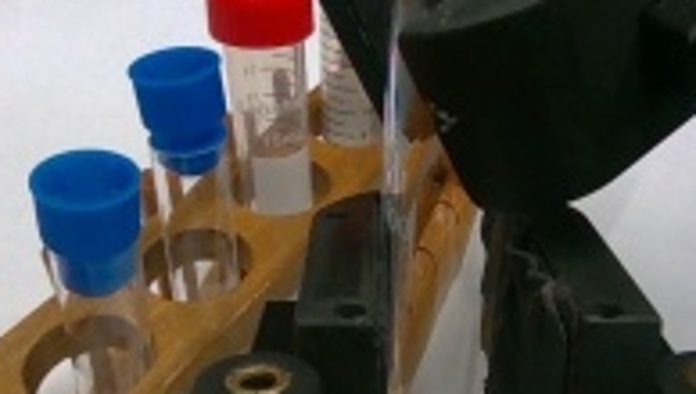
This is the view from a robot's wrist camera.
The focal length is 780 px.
estimated depth of the spot at pixel [163, 331] = 144 millimetres
the spot at pixel [303, 162] camera range = 171 millimetres
range to the spot at pixel [353, 145] = 195 millimetres
the spot at pixel [679, 216] range from camera = 307 millimetres
camera range to the spot at pixel [658, 220] = 306 millimetres
direct distance the spot at pixel [353, 145]–the spot at pixel [679, 216] = 174 millimetres
the spot at pixel [134, 231] vs the spot at pixel [611, 284] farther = the spot at pixel [134, 231]
